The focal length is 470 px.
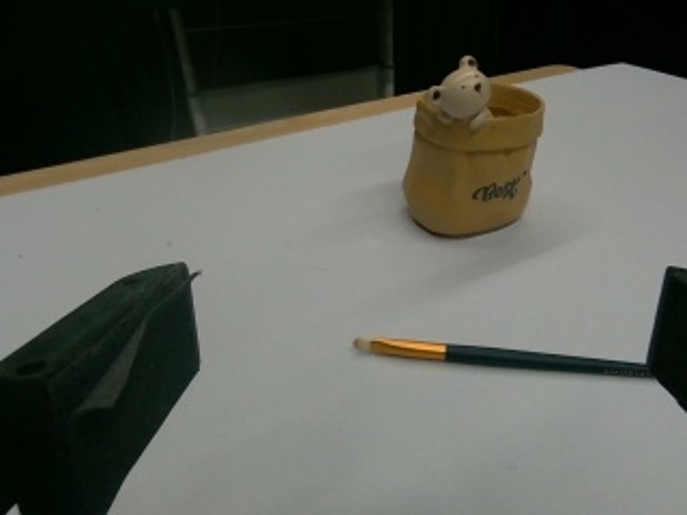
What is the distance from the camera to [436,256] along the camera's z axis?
280 millimetres

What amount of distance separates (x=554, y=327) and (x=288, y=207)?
198 millimetres

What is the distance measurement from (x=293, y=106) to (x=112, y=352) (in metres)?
1.86

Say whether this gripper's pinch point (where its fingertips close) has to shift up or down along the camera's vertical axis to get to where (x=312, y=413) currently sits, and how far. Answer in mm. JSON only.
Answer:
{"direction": "down", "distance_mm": 57}

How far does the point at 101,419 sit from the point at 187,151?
0.44m

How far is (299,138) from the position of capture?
17.52 inches

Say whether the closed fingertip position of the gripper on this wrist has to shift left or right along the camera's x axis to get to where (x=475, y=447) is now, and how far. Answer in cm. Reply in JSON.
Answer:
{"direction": "right", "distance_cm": 3.3}

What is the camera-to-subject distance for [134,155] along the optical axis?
1.544ft

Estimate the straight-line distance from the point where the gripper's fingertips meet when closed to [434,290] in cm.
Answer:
14.6

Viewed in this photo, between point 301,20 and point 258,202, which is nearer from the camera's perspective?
point 258,202

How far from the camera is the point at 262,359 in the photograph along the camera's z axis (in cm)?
22.2

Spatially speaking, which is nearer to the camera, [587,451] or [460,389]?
[587,451]

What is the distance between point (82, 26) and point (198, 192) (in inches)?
52.58

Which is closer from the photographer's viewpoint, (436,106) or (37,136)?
(436,106)

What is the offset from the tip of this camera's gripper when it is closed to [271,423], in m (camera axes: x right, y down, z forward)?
(-0.047, 0.060, 0.080)

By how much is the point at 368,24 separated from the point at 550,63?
0.70 metres

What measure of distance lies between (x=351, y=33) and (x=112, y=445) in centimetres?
190.9

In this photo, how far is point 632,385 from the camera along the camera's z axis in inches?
7.61

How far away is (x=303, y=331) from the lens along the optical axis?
23.5cm

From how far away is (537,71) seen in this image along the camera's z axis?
0.66 m

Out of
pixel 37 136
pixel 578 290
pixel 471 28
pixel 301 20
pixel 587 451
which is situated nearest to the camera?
pixel 587 451

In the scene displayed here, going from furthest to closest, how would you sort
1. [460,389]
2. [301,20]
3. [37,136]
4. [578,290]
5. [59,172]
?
[301,20]
[37,136]
[59,172]
[578,290]
[460,389]

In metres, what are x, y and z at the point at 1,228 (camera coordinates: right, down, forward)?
(-0.233, -0.020, 0.335)

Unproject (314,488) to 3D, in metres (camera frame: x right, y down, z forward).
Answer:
(-0.010, 0.083, 0.169)

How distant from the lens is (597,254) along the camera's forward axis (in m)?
0.27

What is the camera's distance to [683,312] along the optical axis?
80 mm

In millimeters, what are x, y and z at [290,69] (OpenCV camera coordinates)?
(-193, -700, 1755)
